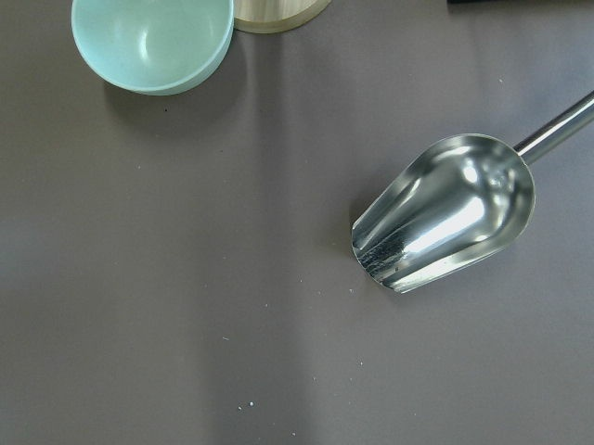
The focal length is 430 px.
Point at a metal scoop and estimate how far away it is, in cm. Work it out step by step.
Position in the image: (460, 203)
Endpoints: (455, 136), (509, 243)
Span in pixels = √((509 − 455)² + (243 − 136)²) = 120 px
True span ≈ 9.2 cm
Distance = focal length × true span ÷ span in pixels = 430 × 9.2 ÷ 120 = 33.0 cm
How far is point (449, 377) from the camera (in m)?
0.36
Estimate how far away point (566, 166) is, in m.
0.37
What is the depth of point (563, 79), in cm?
37.1
